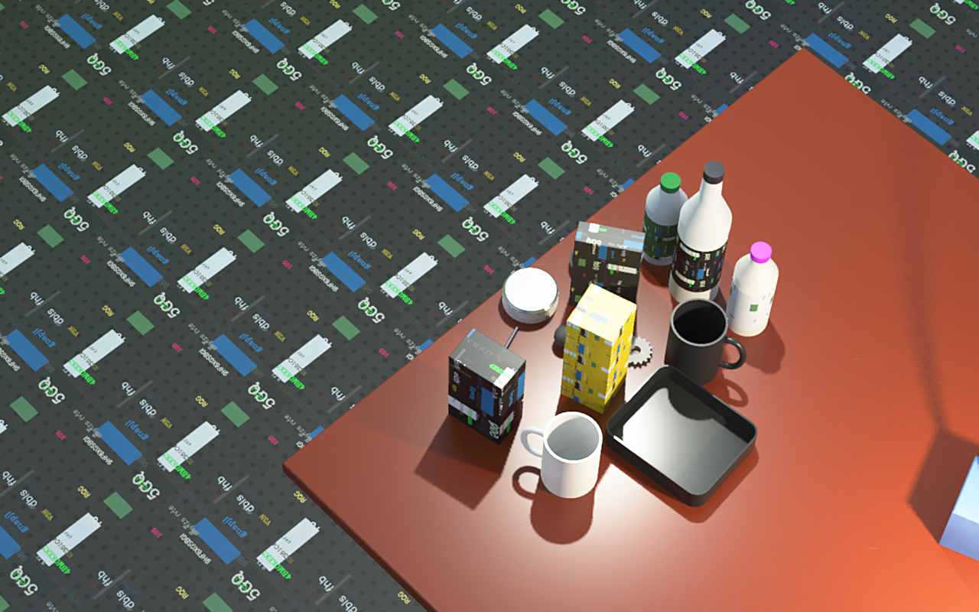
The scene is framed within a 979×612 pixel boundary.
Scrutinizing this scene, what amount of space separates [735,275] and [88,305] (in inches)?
58.82

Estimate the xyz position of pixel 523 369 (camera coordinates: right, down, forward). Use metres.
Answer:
(0.048, 0.091, 3.108)

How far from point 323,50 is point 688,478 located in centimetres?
170.8

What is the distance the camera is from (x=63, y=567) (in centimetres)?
389.1

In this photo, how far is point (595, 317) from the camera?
3.089 metres

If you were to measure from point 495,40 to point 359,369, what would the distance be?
853 millimetres

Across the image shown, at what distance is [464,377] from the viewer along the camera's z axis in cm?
311.1

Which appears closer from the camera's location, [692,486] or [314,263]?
[692,486]

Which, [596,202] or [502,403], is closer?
[502,403]

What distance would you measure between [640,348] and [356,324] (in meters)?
1.018

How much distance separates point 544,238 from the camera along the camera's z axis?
4305 millimetres

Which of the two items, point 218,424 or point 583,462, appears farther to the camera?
point 218,424

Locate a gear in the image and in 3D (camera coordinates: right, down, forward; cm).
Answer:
[643,353], at (23.2, 7.1, 328.5)

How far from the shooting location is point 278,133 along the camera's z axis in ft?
14.542

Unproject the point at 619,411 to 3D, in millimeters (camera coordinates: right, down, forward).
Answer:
(190, 155, 3201)

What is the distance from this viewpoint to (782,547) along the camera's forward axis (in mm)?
3121

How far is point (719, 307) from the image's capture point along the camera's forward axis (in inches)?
126.19

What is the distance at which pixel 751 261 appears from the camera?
319.3 cm
